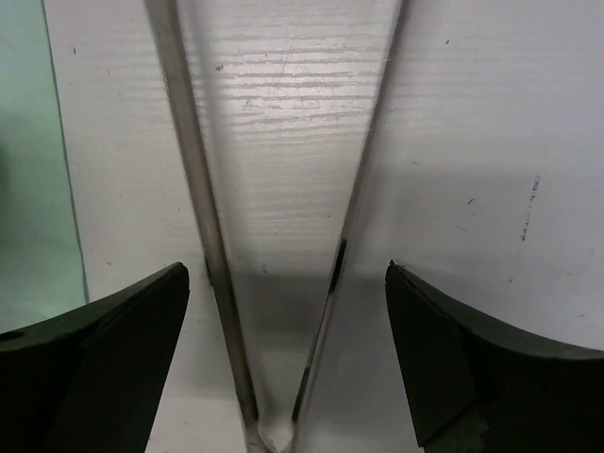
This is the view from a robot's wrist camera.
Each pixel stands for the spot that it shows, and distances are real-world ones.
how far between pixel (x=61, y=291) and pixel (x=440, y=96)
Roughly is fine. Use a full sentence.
Measured in 3D, the distance from pixel (x=61, y=291) to pixel (x=440, y=96) is 7 inches.
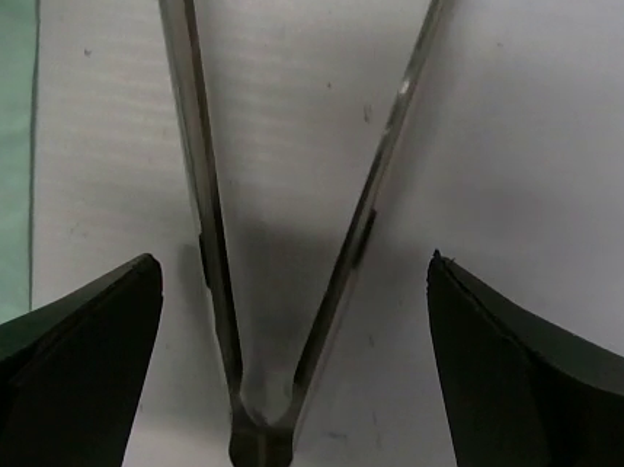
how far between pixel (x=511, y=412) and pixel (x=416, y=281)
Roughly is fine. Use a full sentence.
Measured in 3D, the distance from pixel (x=511, y=412) to pixel (x=416, y=281) is 3 inches.
